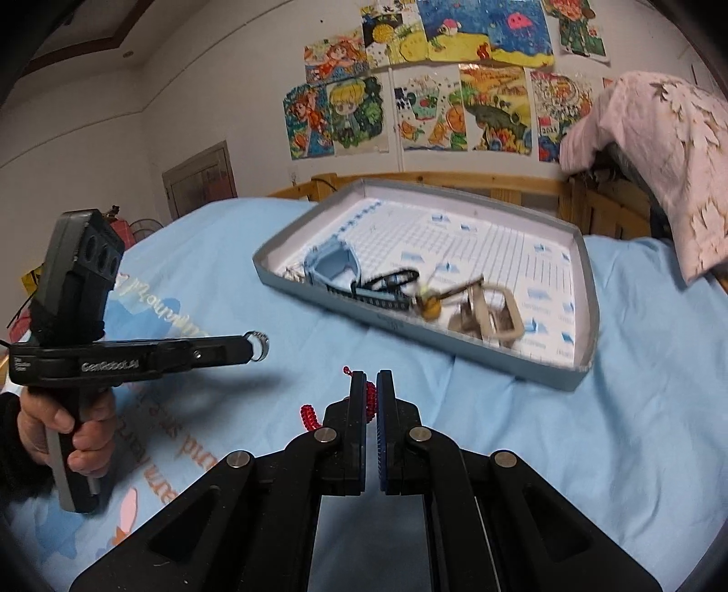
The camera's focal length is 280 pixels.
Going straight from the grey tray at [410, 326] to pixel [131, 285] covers 37.0 cm.
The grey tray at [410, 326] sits 21.4 cm from the camera.
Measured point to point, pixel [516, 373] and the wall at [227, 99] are 177.7 cm apart.
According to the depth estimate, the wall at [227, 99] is 110.9 cm from the camera.
